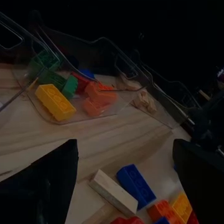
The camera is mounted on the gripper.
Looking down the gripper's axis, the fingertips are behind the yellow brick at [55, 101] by 22.5 centimeters.
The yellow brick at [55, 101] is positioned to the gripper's left.
